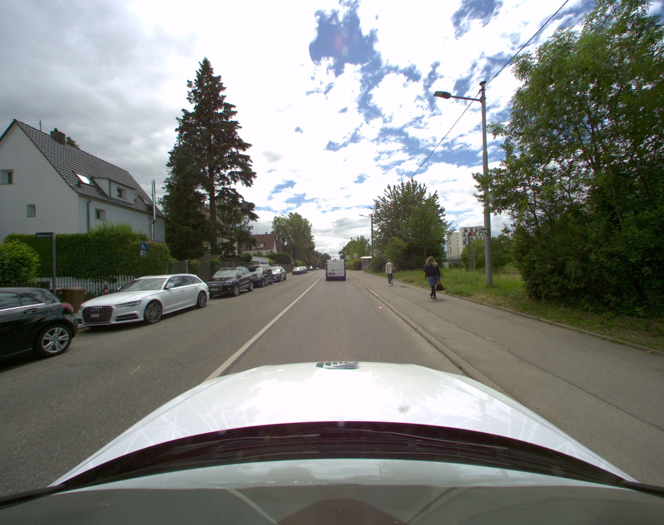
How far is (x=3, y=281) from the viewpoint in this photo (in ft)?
26.7

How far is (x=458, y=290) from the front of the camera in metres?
10.9

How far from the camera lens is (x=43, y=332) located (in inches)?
200

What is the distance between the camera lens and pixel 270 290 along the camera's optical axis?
17.5 m

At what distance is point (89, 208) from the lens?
1945 centimetres

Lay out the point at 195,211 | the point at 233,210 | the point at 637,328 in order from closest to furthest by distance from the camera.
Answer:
the point at 637,328 < the point at 195,211 < the point at 233,210

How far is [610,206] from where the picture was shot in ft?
19.1

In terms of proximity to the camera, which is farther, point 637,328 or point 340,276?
point 340,276

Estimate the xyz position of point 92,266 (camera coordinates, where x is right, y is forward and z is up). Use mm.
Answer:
(-11932, 13165, -188)

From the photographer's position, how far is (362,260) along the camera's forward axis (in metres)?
55.4

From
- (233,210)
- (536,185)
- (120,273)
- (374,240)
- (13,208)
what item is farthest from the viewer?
(374,240)

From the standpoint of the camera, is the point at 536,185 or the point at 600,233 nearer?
the point at 600,233

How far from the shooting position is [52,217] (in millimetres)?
18494

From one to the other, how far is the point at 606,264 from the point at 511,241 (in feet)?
9.81

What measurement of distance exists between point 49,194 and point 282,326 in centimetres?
2291

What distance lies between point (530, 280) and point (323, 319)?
21.0 feet

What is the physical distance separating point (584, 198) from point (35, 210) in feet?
96.4

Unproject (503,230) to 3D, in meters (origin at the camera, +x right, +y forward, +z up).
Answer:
(5.76, 8.76, 1.05)

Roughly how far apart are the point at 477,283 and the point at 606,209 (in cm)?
673

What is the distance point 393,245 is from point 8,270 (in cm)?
2672

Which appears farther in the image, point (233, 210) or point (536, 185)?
point (233, 210)

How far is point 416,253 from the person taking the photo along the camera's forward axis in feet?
114

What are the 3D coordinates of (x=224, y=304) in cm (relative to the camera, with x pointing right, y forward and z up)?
(-474, 1164, -183)
